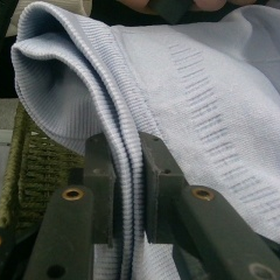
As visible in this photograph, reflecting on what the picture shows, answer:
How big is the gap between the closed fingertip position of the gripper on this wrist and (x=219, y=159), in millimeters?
57

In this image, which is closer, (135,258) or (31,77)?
(135,258)

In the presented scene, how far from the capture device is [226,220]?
0.064 metres

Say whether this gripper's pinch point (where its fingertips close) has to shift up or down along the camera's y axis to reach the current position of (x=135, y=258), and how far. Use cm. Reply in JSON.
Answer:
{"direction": "down", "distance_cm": 3.4}

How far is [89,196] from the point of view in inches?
2.68

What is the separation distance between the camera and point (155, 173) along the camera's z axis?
0.078 m

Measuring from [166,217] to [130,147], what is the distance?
0.084 feet

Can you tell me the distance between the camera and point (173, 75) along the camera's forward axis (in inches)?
6.20

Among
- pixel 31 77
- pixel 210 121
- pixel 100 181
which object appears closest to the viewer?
pixel 100 181

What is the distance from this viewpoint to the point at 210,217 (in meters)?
0.065

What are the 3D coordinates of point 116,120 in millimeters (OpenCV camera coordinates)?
(-9, -7, 92)

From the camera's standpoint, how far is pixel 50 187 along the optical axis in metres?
0.263

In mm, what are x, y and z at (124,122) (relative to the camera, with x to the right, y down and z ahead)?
(-6, -6, 90)

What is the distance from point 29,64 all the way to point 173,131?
0.261ft

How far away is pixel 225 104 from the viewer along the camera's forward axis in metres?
0.155

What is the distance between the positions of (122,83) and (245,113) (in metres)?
0.081

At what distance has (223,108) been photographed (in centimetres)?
15.4

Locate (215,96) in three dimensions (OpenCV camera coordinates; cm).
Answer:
(4.3, -2.6, 15.7)

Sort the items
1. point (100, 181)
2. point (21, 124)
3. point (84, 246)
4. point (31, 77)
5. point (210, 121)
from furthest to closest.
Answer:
1. point (21, 124)
2. point (210, 121)
3. point (31, 77)
4. point (100, 181)
5. point (84, 246)

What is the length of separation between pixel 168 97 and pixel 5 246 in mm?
114

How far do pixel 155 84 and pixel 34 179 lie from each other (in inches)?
7.21

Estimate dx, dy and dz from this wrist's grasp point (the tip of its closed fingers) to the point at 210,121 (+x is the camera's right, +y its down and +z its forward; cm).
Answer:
(4.8, -1.6, 3.5)

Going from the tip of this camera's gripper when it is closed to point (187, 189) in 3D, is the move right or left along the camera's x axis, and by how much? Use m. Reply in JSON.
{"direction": "right", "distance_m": 0.023}

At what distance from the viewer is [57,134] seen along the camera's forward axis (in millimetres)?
134

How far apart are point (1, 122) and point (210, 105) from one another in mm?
1177

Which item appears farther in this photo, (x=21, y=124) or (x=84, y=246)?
(x=21, y=124)

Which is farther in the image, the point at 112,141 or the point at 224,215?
the point at 112,141
